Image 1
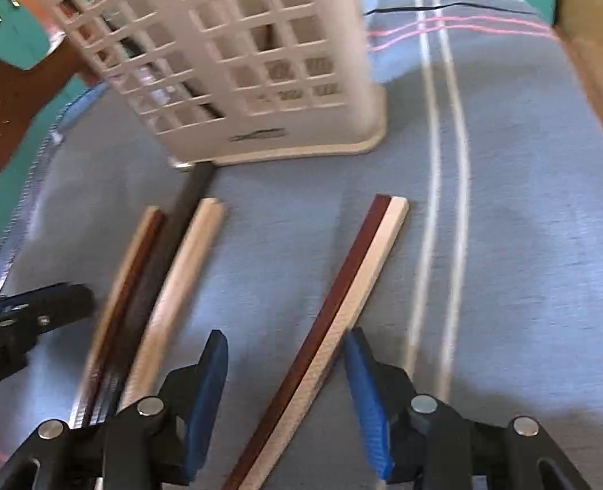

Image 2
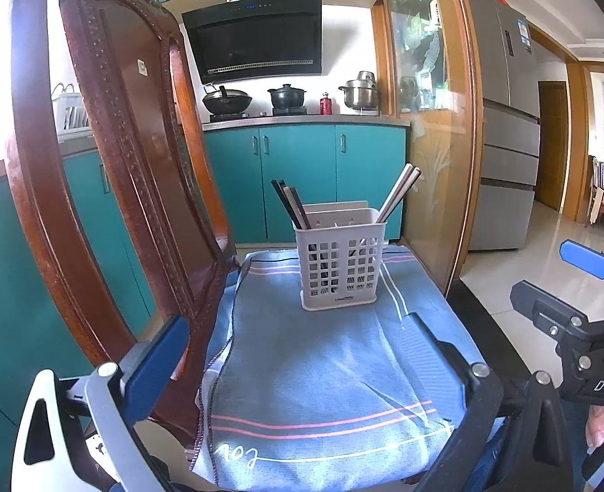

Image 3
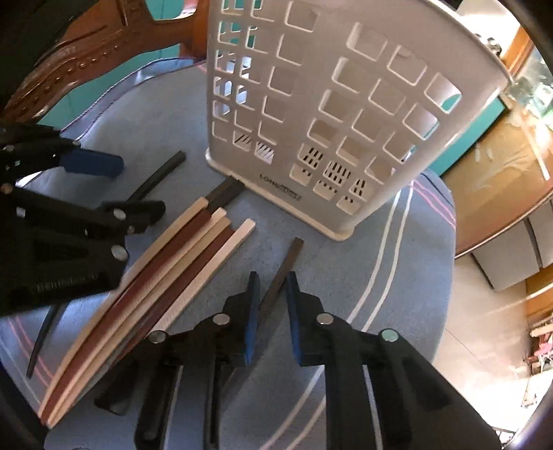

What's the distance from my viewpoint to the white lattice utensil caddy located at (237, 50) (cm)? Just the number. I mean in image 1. 13.4
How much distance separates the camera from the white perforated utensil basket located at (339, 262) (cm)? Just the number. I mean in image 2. 36.6
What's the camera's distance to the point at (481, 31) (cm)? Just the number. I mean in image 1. 17.7
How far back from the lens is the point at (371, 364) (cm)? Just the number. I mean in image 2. 30.8
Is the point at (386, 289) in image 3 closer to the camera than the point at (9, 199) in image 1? yep
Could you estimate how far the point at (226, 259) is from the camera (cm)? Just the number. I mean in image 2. 41.6
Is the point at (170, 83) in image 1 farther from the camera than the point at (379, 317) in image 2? nope
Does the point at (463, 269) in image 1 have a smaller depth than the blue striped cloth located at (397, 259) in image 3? yep
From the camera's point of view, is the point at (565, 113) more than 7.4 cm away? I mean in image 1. yep
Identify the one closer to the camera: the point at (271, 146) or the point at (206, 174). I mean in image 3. point at (271, 146)
